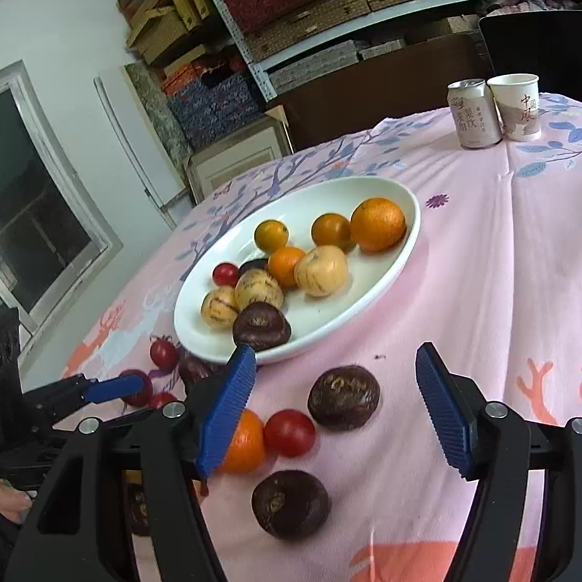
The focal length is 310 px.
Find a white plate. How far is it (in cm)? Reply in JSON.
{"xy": [353, 192], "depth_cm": 35.0}
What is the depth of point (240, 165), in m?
1.359
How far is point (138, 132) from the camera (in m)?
1.251
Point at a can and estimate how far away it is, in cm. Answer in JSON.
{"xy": [471, 101], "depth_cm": 33.4}
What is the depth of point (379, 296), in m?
0.208
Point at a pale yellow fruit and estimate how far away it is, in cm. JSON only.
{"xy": [322, 270], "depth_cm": 23.6}
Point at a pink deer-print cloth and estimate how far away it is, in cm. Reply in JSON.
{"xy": [569, 274], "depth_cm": 16.5}
